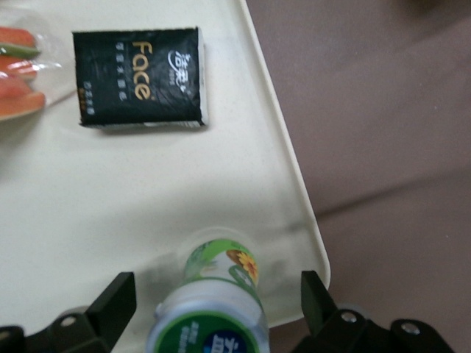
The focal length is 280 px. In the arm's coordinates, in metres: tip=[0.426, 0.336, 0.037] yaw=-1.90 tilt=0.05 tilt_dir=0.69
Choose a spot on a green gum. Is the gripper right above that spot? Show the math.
Green gum: pixel (214, 304)
Going straight down, the gripper lands at: (221, 274)
Error right in the picture ≈ 0.002 m
Error up in the picture ≈ 0.007 m (measured parallel to the ground, though from here the point appears below the landing spot)
Picture right, in the arm's axes = (cos(yaw), sin(yaw)) = (cos(-1.90), sin(-1.90)) = (-0.323, -0.946)
Picture up, in the arm's axes = (-sin(yaw), cos(yaw)) = (0.946, -0.323)
Move = error right × picture right + error up × picture up = 0.002 × (-0.323, -0.946) + 0.007 × (0.946, -0.323) = (0.006, -0.004) m
New position = tip + move = (0.426, 0.336) + (0.006, -0.004) = (0.432, 0.332) m
Distance to move = √(0.006² + (-0.004)²) = 0.007 m
Lined up (within 0.02 m)? 0.007 < 0.02, so yes
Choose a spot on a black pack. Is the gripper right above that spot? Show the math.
Black pack: pixel (140, 77)
Going straight down, the gripper lands at: (221, 274)
Error right in the picture ≈ -0.045 m
Error up in the picture ≈ 0.109 m
Picture right, in the arm's axes = (cos(yaw), sin(yaw)) = (cos(-1.90), sin(-1.90)) = (-0.323, -0.946)
Picture up, in the arm's axes = (-sin(yaw), cos(yaw)) = (0.946, -0.323)
Move = error right × picture right + error up × picture up = -0.045 × (-0.323, -0.946) + 0.109 × (0.946, -0.323) = (0.118, 0.007) m
New position = tip + move = (0.426, 0.336) + (0.118, 0.007) = (0.544, 0.343) m
Distance to move = √(0.118² + 0.007²) = 0.118 m
Lined up (within 0.02 m)? 0.118 ≥ 0.02, so no
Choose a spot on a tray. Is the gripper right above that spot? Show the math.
Tray: pixel (110, 214)
Going straight down, the gripper lands at: (221, 274)
Error right in the picture ≈ -0.081 m
Error up in the picture ≈ 0.025 m
Picture right, in the arm's axes = (cos(yaw), sin(yaw)) = (cos(-1.90), sin(-1.90)) = (-0.323, -0.946)
Picture up, in the arm's axes = (-sin(yaw), cos(yaw)) = (0.946, -0.323)
Move = error right × picture right + error up × picture up = -0.081 × (-0.323, -0.946) + 0.025 × (0.946, -0.323) = (0.050, 0.069) m
New position = tip + move = (0.426, 0.336) + (0.050, 0.069) = (0.476, 0.405) m
Distance to move = √(0.050² + 0.069²) = 0.085 m
Lined up (within 0.02 m)? 0.085 ≥ 0.02, so no
